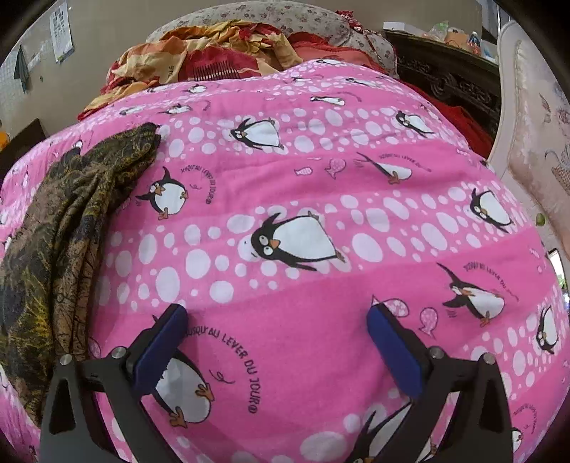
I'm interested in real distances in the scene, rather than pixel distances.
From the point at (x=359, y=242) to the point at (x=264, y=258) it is 5.9 cm.
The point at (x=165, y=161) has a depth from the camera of 17.9 cm.
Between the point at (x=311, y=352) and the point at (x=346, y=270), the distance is 5.0 cm.
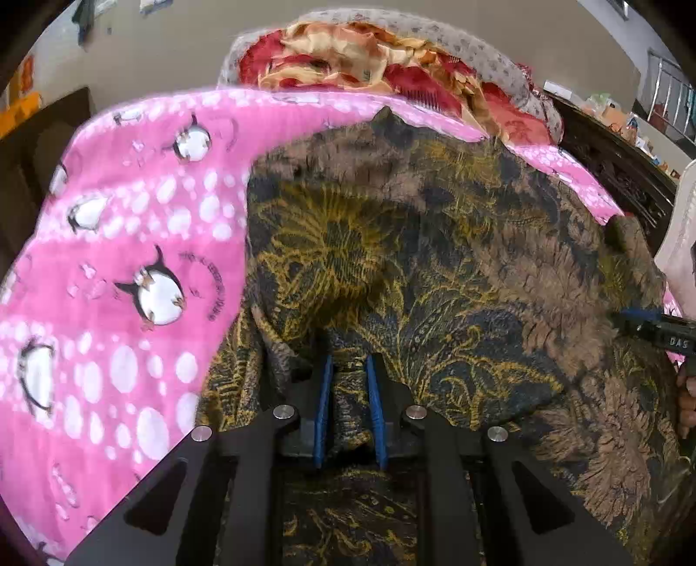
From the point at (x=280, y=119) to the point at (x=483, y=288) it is 20.2 cm.
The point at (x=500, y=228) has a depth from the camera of 18.6 cm.
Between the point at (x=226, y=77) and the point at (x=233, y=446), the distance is 95.7 cm.
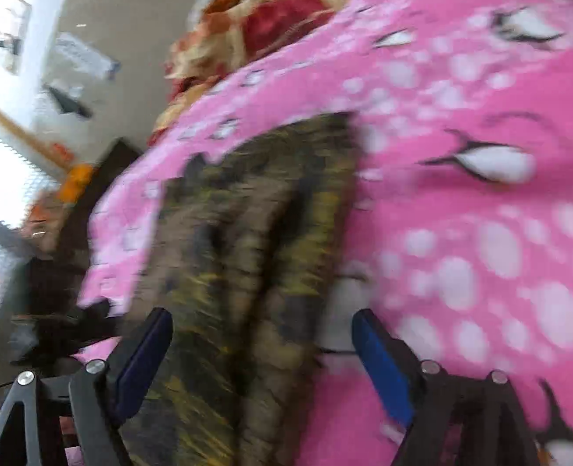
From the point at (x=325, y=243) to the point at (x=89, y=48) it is 180.4 cm.
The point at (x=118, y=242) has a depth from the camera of 41.5 cm.
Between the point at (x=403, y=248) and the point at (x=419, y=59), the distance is 11.2 cm.
